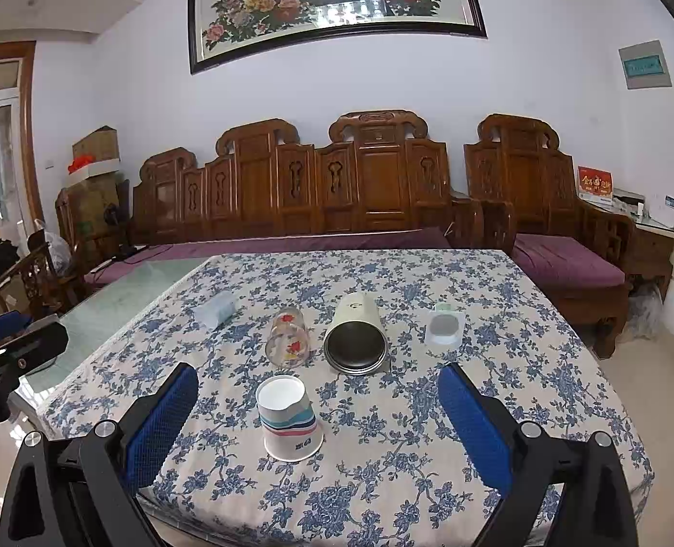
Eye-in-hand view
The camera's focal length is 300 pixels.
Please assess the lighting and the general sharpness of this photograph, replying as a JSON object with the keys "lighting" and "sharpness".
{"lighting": "fairly even indoor light", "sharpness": "somewhat soft, but the main objects are recognisable"}
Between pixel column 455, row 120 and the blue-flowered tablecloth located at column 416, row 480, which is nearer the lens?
blue-flowered tablecloth located at column 416, row 480
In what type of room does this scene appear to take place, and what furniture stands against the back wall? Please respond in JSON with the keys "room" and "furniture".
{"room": "living room", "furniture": "carved wooden sofa and matching armchair with purple cushions"}
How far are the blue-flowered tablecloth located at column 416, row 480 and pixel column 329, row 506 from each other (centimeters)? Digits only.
9.5
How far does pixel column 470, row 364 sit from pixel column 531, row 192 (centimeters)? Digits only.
137.9
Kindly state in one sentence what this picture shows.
Two gripper arms with blue pads reach towards several cups and containers arranged on a cloth-covered table, with carved wooden seating behind it.
